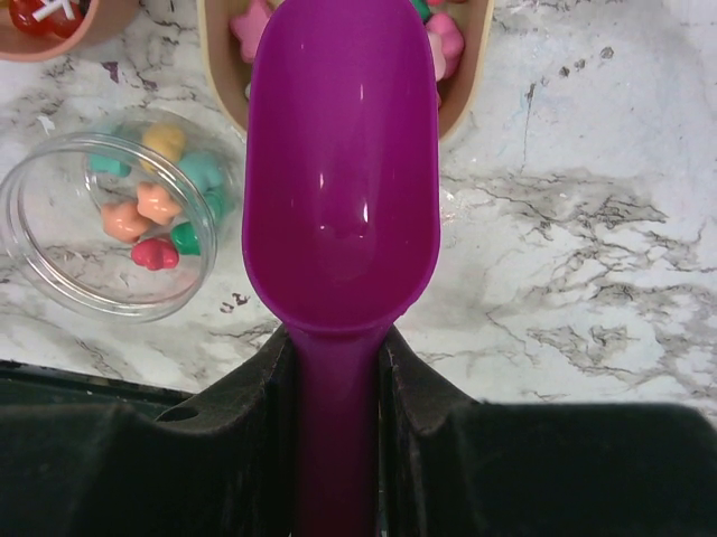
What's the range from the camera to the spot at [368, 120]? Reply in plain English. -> About 0.150 m from the camera.
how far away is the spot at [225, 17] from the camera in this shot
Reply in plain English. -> Its depth is about 0.168 m.
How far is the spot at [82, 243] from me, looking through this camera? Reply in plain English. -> Looks like 0.249 m.
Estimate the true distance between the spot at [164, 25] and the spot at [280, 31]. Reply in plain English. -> It's about 0.081 m.
